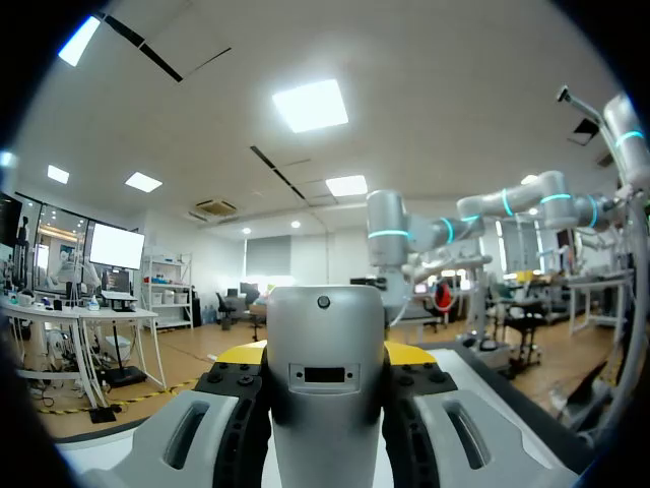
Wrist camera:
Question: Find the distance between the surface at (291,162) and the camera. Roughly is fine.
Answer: 2.73 meters

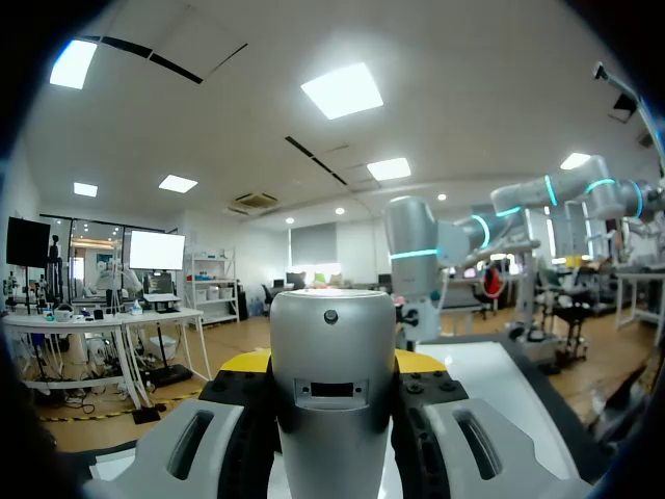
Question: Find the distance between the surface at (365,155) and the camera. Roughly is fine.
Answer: 2.87 meters

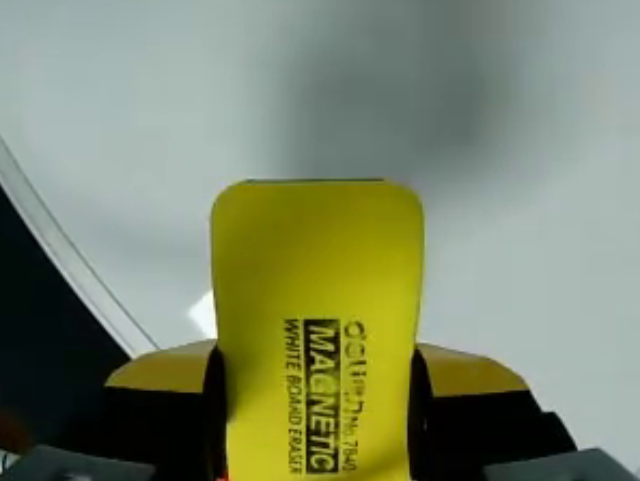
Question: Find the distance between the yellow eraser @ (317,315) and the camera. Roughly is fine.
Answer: 0.10 meters

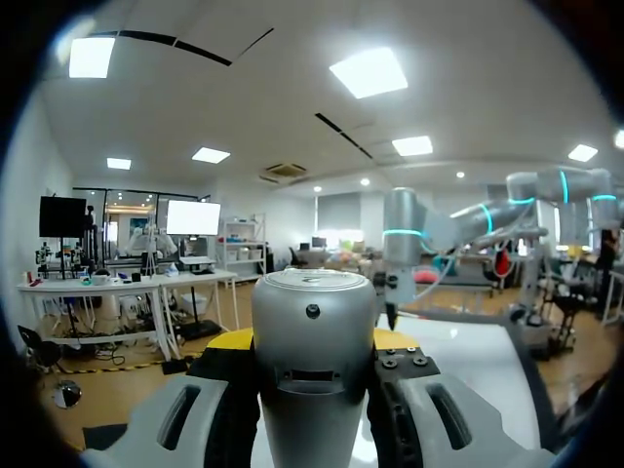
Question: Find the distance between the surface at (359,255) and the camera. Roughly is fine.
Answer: 2.72 meters

